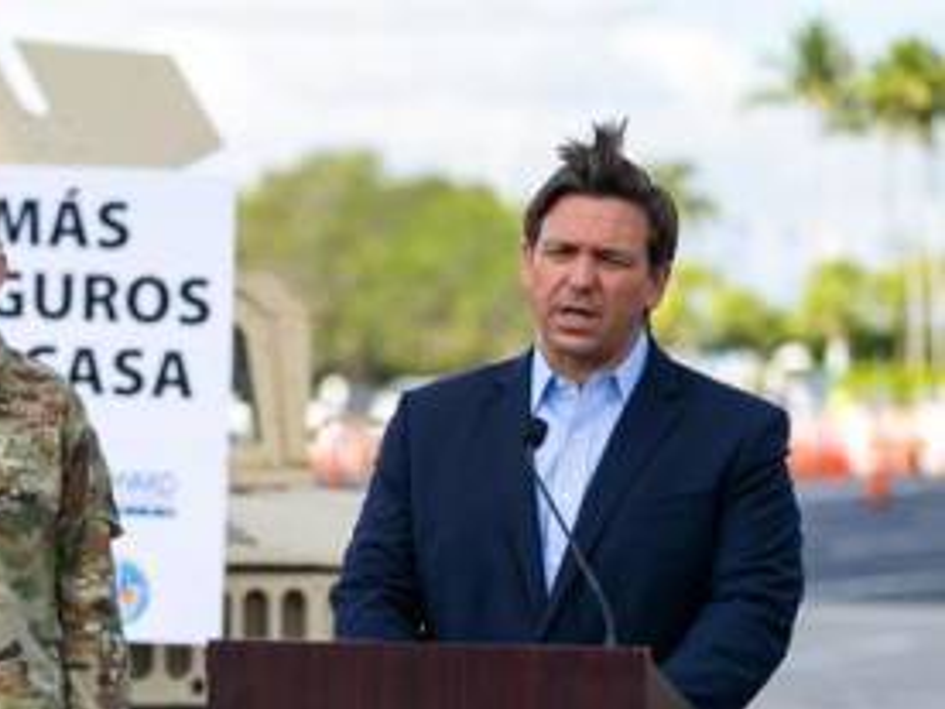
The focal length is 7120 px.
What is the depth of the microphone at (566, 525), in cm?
878.9
